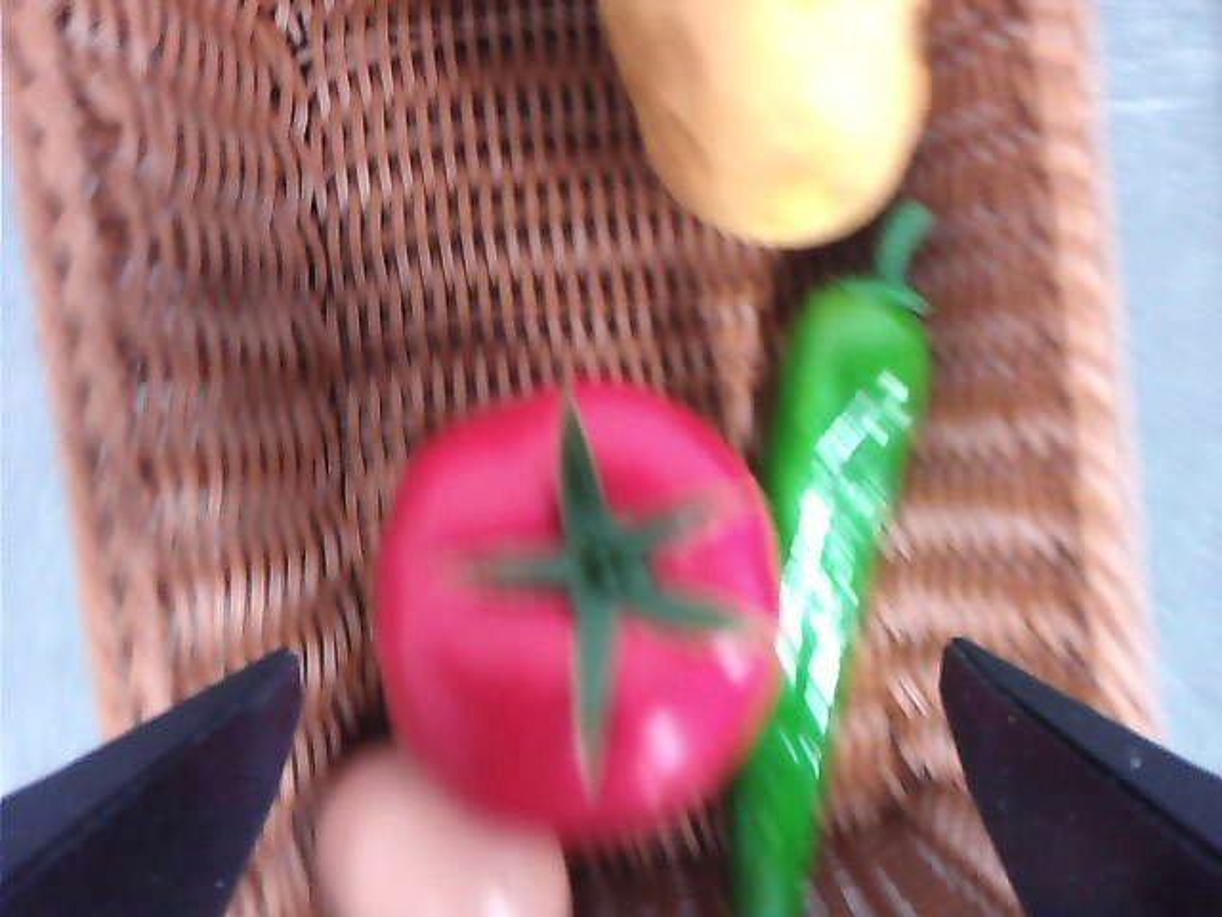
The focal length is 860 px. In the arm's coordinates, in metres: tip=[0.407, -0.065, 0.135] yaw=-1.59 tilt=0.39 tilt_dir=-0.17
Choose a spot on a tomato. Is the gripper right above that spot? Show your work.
Tomato: pixel (573, 604)
Where the gripper would land: (623, 641)
Gap right in the image ≈ -0.008 m
Gap up in the image ≈ 0.006 m
Image right, in the arm's axes = (cos(yaw), sin(yaw)) = (cos(-1.59), sin(-1.59)) = (-0.019, -1.000)
Image up, in the arm's axes = (-sin(yaw), cos(yaw)) = (1.000, -0.019)
Move = gap right * image right + gap up * image up = -0.008 * (-0.019, -1.000) + 0.006 * (1.000, -0.019) = (0.006, 0.008) m
Target = tip + move = (0.407, -0.065) + (0.006, 0.008) = (0.413, -0.057) m
Length of the move = sqrt(0.006^2 + 0.008^2) = 0.010 m
Lined up (within 0.02 m)? 0.010 < 0.02, so yes
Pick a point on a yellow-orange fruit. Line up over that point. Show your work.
Yellow-orange fruit: pixel (774, 104)
Where the gripper would land: (623, 641)
Gap right in the image ≈ 0.030 m
Gap up in the image ≈ 0.099 m
Image right, in the arm's axes = (cos(yaw), sin(yaw)) = (cos(-1.59), sin(-1.59)) = (-0.019, -1.000)
Image up, in the arm's axes = (-sin(yaw), cos(yaw)) = (1.000, -0.019)
Move = gap right * image right + gap up * image up = 0.030 * (-0.019, -1.000) + 0.099 * (1.000, -0.019) = (0.098, -0.032) m
Target = tip + move = (0.407, -0.065) + (0.098, -0.032) = (0.505, -0.097) m
Length of the move = sqrt(0.098^2 + (-0.032)^2) = 0.103 m
Already lined up (within 0.02 m)? 0.103 >= 0.02, so no
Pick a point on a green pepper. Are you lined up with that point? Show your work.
Green pepper: pixel (831, 554)
Where the gripper would land: (623, 641)
Gap right in the image ≈ 0.049 m
Gap up in the image ≈ 0.010 m
Image right, in the arm's axes = (cos(yaw), sin(yaw)) = (cos(-1.59), sin(-1.59)) = (-0.019, -1.000)
Image up, in the arm's axes = (-sin(yaw), cos(yaw)) = (1.000, -0.019)
Move = gap right * image right + gap up * image up = 0.049 * (-0.019, -1.000) + 0.010 * (1.000, -0.019) = (0.009, -0.049) m
Target = tip + move = (0.407, -0.065) + (0.009, -0.049) = (0.416, -0.114) m
Length of the move = sqrt(0.009^2 + (-0.049)^2) = 0.050 m
Lined up (within 0.02 m)? 0.050 >= 0.02, so no
